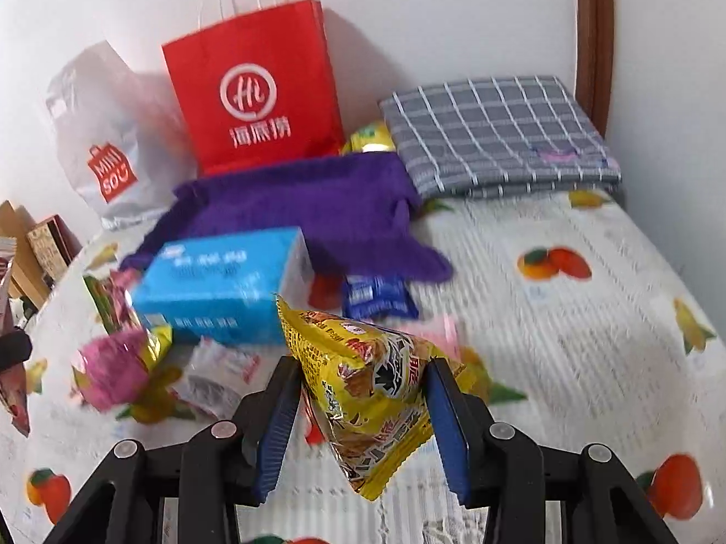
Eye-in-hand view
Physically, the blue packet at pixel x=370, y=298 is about 5.9 cm in length.
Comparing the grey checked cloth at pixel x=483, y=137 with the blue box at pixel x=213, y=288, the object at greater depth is the grey checked cloth.
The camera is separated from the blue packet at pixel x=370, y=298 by 27.8 cm.
